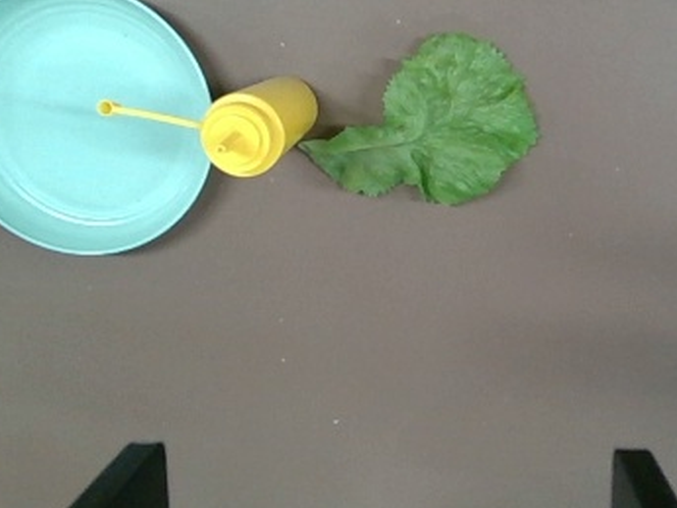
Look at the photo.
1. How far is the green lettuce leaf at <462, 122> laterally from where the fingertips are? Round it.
Maybe 3 cm right.
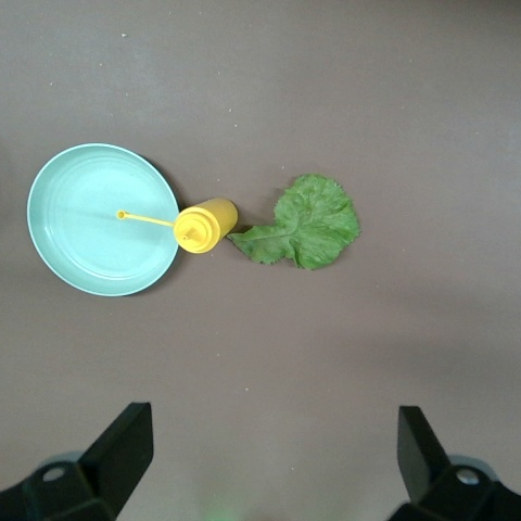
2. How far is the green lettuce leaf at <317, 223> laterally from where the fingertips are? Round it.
Maybe 3 cm right.
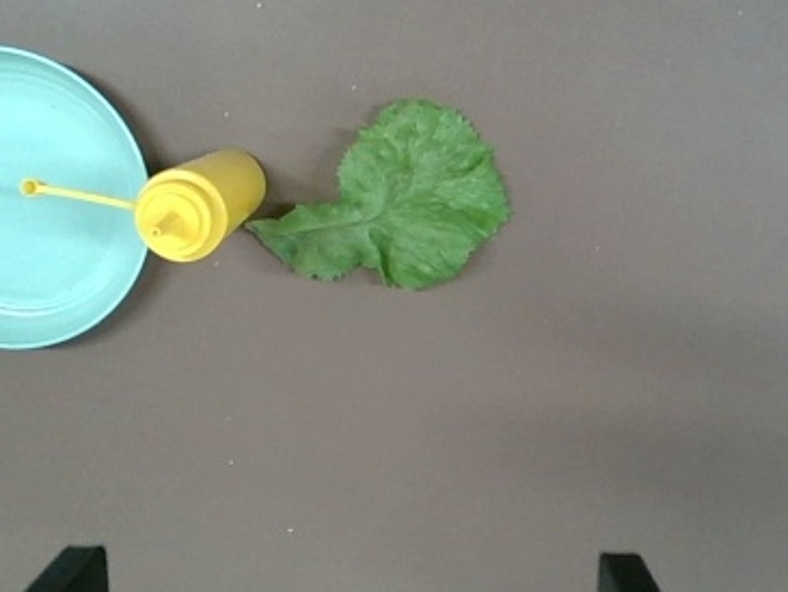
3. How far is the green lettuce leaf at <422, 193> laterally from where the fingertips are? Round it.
Maybe 2 cm right.
